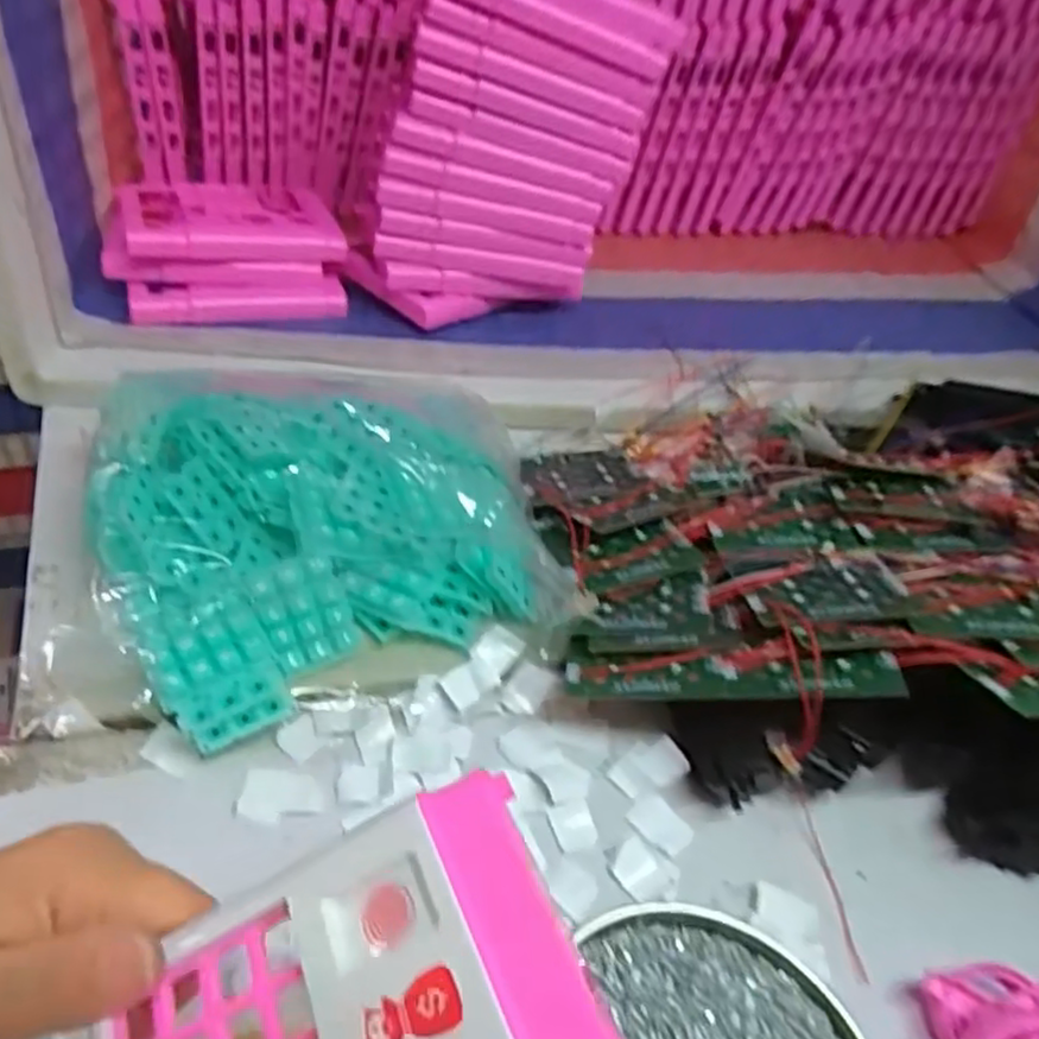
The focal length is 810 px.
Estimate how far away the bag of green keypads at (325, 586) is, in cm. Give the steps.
Edge pixels: (26, 583), (571, 583)
True size ≈ 29.3 cm
Size in pixels = 571 − 26 = 545 px
Distance = focal length × true size ÷ size in pixels = 810 × 29.3 ÷ 545 = 43.5 cm
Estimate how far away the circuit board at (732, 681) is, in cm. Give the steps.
Edge pixels: (562, 679), (903, 675)
True size ≈ 16.2 cm
Size in pixels = √((903 − 562)² + (679 − 675)²) = 341 px
Distance = focal length × true size ÷ size in pixels = 810 × 16.2 ÷ 341 = 38.5 cm
